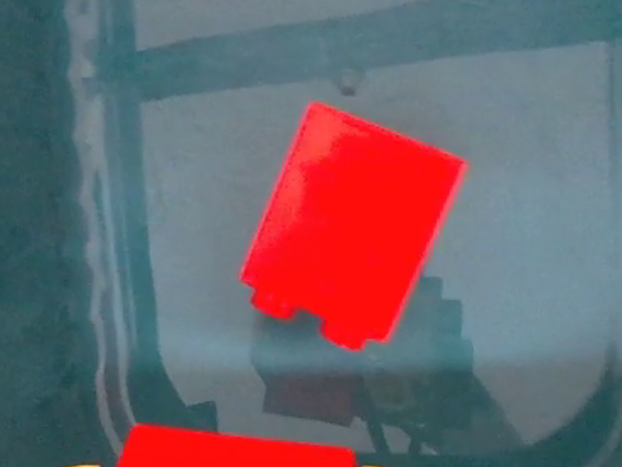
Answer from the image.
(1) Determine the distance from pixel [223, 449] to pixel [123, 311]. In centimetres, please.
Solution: 9.2 centimetres.
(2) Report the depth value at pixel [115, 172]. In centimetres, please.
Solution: 16.5 centimetres.
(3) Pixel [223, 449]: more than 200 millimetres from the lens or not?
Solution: No.
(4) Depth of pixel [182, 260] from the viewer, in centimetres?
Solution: 16.5 centimetres.
